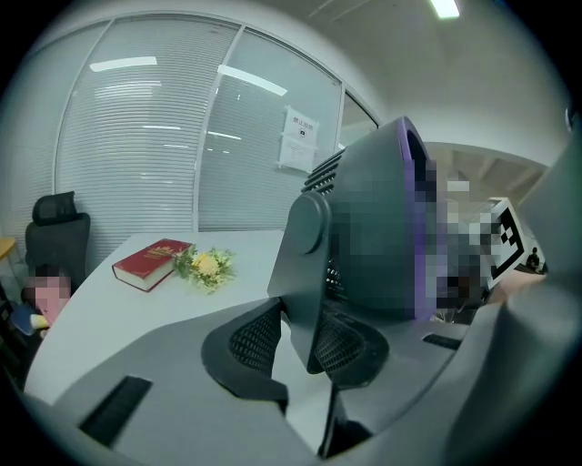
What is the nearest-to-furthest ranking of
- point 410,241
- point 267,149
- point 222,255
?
point 410,241, point 222,255, point 267,149

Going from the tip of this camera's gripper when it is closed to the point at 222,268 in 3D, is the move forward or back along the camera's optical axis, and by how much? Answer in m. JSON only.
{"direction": "forward", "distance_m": 0.306}

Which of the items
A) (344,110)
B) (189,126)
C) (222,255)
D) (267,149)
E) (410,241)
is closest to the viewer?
(410,241)

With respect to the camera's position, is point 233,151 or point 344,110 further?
point 344,110

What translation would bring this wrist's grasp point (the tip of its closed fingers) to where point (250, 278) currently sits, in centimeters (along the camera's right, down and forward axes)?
(-15.1, 10.5, 34.2)

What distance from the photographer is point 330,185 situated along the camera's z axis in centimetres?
8.9

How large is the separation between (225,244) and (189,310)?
447 millimetres

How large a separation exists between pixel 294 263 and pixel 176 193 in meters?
0.921

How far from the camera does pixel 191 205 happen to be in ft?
2.390

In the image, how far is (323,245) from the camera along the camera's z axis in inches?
3.13

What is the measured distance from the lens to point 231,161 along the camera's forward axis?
0.794m

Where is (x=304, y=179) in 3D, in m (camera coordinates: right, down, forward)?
(0.108, -0.462, 1.152)

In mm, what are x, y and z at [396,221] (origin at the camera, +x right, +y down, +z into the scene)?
(47, -5, 53)

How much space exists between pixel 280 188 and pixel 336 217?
1036 millimetres

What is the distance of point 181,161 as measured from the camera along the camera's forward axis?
0.621m

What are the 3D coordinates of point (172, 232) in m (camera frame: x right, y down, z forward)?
(-0.732, 0.000, 0.686)

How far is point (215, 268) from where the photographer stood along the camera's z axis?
0.388 metres

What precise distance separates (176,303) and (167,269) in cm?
15.2

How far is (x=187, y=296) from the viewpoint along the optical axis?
30.5 centimetres

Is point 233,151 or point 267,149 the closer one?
point 233,151

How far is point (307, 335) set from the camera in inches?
3.27

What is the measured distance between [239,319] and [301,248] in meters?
0.058

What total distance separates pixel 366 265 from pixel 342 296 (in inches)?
1.21

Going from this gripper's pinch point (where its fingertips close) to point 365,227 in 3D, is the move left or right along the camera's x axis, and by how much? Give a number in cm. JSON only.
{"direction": "right", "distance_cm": 3.0}

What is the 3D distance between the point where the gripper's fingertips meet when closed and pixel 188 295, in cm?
37.7

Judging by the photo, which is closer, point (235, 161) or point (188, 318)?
point (188, 318)

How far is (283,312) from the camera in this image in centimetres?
10.4
